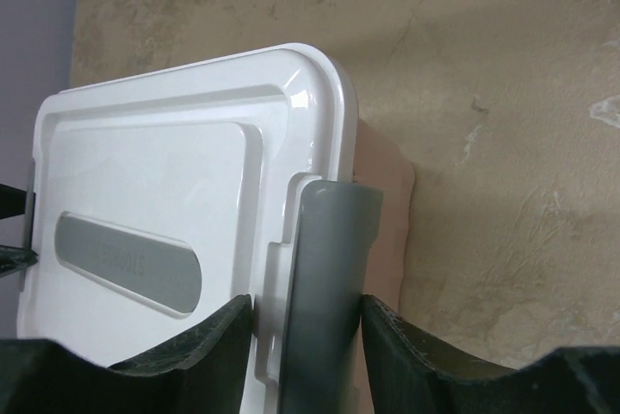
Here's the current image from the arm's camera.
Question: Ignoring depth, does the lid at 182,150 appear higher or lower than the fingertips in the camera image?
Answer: In the camera image, the lid at 182,150 appears higher than the fingertips.

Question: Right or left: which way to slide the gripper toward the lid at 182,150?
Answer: My answer: left.

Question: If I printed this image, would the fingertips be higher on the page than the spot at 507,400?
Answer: Yes.

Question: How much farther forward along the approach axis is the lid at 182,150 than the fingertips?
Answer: 7.1 centimeters more.

